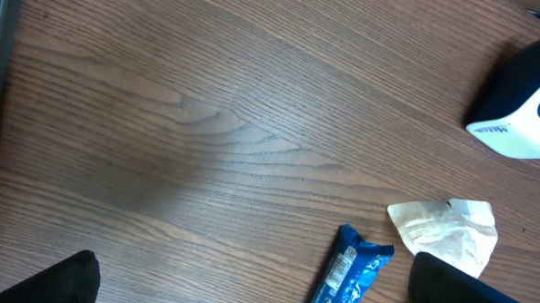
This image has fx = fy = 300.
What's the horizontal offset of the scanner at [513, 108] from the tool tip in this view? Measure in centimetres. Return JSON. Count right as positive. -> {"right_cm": 26.9}
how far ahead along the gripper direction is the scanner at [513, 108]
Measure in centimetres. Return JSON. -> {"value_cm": 22.4}
